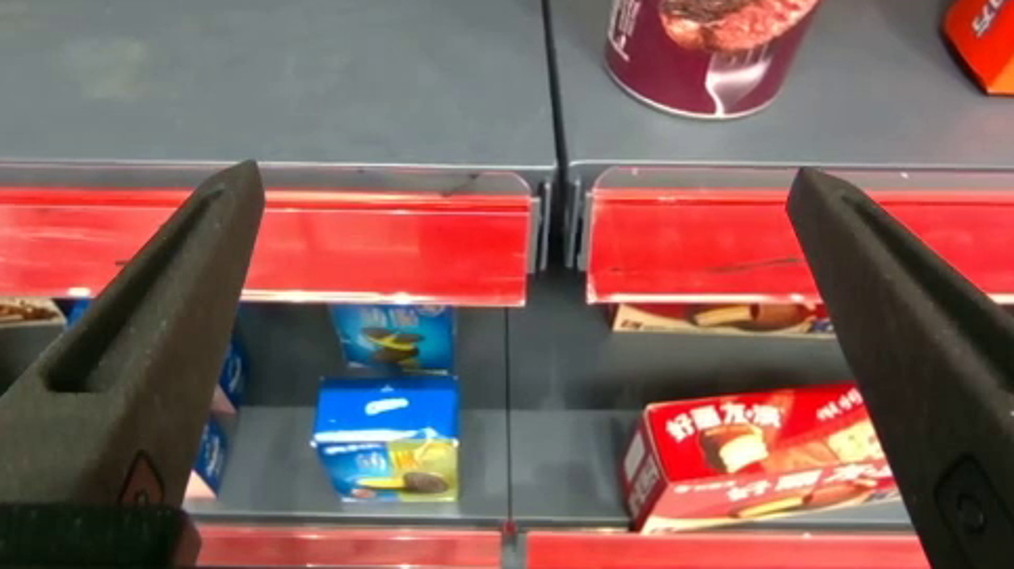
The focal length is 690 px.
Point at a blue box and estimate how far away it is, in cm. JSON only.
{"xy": [385, 427], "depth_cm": 44.8}
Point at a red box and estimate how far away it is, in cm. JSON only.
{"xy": [740, 458], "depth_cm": 45.8}
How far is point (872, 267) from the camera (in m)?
0.097
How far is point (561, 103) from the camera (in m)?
0.240
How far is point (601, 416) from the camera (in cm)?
58.3
